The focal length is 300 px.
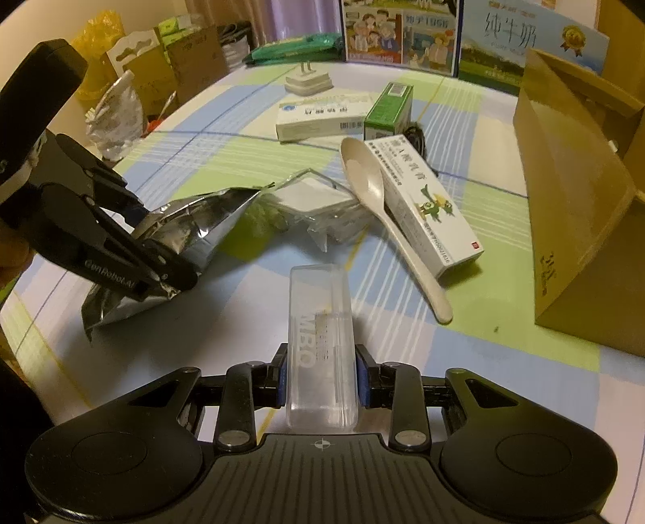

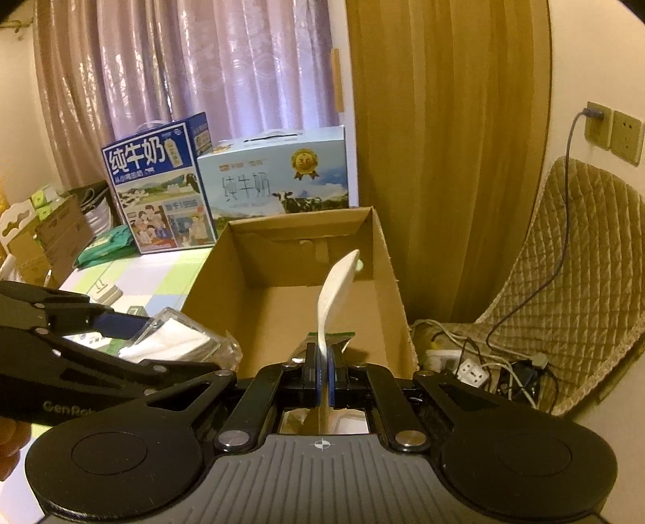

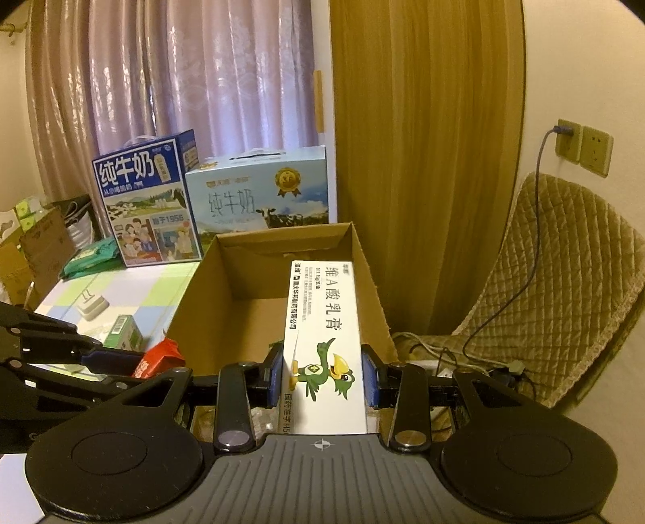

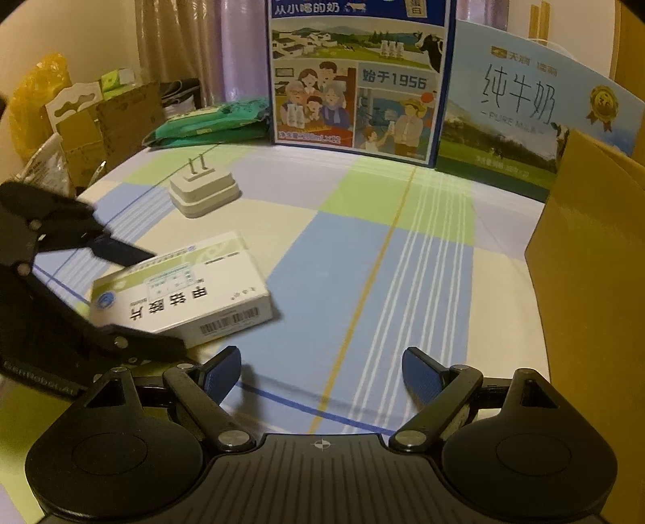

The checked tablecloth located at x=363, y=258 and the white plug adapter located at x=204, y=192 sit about sixteen centimetres from each other.
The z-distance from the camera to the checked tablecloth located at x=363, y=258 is twenty-three centimetres.
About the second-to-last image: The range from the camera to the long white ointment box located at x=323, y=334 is fourteen centimetres.
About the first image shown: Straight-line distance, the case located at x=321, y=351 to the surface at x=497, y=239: twenty centimetres.
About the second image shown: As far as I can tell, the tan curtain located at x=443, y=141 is fifty-nine centimetres from the camera.
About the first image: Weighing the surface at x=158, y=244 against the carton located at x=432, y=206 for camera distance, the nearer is the surface at x=158, y=244.
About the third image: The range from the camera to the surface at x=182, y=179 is fifty-two centimetres.
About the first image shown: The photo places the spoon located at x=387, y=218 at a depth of twenty-two centimetres.
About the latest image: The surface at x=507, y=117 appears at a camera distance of twenty-six centimetres.
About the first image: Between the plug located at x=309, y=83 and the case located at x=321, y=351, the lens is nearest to the case.
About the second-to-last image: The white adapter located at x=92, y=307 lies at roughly forty-eight centimetres from the camera.
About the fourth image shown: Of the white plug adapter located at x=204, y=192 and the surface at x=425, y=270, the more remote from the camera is the white plug adapter located at x=204, y=192.
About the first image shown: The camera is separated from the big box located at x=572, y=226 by fourteen centimetres.
